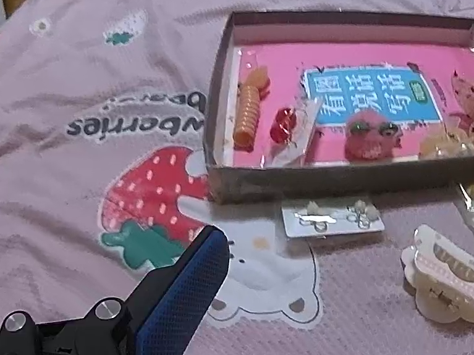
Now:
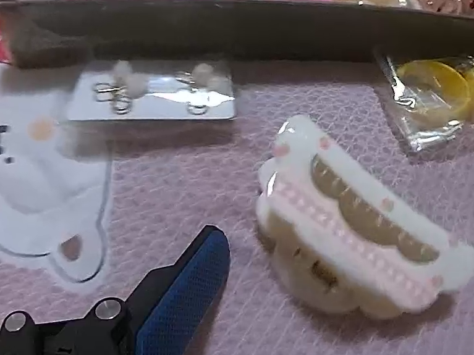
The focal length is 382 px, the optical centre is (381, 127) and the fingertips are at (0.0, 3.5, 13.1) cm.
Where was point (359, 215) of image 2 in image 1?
[458, 269]
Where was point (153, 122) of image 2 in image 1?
[340, 235]
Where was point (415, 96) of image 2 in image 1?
out of view
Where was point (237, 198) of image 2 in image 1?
[391, 270]
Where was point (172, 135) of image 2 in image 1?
[349, 241]
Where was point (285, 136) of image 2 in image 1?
[418, 235]
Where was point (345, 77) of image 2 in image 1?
[436, 198]
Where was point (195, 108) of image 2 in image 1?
[363, 226]
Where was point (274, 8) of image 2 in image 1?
[395, 167]
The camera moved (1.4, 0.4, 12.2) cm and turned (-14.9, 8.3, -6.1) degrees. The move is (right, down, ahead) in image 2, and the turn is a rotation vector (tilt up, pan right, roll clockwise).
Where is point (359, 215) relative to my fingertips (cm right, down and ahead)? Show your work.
Match in image 1: (458, 269)
Lens distortion: too large to triangulate
Depth ≈ 11.1 cm
Right of the camera = (x - centre x) · depth / focal length = (359 - 381) · 11.1 / 382 = -0.6 cm
Down from the camera = (y - centre y) · depth / focal length = (215 - 127) · 11.1 / 382 = 2.6 cm
From the fingertips = (right, down, depth) - fingertips = (-0.6, 2.6, 11.1) - (0.0, 3.5, 13.1) = (-0.6, -0.9, -2.0) cm
Between the fingers? maybe
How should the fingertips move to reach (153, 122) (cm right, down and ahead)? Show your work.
Match in image 1: (340, 235)
Lens distortion: too large to triangulate
Depth ≈ 11.3 cm
Right of the camera ≈ -7.7 cm
Down from the camera ≈ -0.2 cm
From the fingertips = (right, down, depth) - fingertips = (-7.7, -0.2, 11.3) - (0.0, 3.5, 13.1) = (-7.7, -3.7, -1.8) cm
Between the fingers? no
